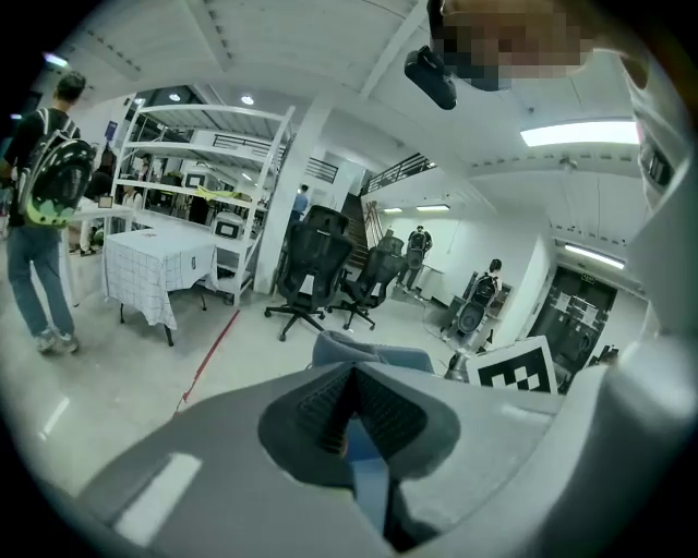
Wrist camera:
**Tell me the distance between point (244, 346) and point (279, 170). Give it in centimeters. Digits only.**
182.7

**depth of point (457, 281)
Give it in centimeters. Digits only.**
316.4

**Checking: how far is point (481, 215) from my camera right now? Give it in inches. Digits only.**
112.6

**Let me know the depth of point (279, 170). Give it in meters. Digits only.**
1.579

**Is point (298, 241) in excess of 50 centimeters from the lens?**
yes

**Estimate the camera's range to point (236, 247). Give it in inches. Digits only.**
50.1

